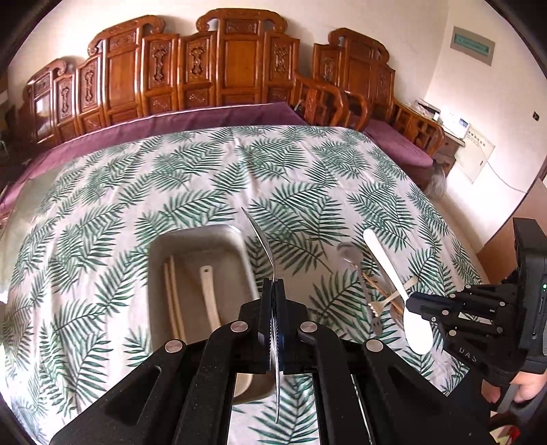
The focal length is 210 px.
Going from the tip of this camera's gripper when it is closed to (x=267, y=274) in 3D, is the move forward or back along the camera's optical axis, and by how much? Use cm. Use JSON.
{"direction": "forward", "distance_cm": 16.1}

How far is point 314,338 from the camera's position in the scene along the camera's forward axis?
0.238 feet

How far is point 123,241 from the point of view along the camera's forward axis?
28.8 centimetres

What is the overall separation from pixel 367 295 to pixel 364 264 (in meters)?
0.059

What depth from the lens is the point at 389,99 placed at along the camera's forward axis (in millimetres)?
1201

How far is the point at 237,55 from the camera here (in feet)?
2.835

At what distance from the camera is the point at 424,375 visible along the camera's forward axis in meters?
0.200

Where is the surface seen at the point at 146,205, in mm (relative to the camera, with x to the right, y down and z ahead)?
(-239, -52, 343)

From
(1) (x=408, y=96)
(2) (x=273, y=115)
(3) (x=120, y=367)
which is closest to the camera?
(3) (x=120, y=367)

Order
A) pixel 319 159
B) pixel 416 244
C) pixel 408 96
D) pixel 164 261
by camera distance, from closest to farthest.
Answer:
pixel 164 261, pixel 416 244, pixel 319 159, pixel 408 96

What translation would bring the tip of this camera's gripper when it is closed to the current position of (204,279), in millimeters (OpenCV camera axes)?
(-89, 25, 131)

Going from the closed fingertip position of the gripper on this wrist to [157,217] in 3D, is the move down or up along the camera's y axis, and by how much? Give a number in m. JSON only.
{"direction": "up", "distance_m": 0.062}

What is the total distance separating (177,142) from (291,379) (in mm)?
589

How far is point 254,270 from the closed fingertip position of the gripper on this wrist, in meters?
0.165

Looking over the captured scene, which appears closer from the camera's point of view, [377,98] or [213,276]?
[213,276]

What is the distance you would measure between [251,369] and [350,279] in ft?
0.875

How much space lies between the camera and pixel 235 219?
347 millimetres

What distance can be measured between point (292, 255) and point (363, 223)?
0.558 ft

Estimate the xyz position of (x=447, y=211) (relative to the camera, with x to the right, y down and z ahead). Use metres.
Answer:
(1.502, -0.185, 1.355)

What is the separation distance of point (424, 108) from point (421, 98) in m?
0.236

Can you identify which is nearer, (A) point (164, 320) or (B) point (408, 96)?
(A) point (164, 320)

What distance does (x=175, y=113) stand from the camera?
910mm

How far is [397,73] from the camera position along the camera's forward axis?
3.611ft

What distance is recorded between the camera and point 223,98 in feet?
3.308

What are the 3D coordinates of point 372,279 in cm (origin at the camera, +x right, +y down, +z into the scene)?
(15.9, 7.4, 30.6)

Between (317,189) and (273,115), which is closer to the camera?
(317,189)

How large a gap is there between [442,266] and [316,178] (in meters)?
0.347
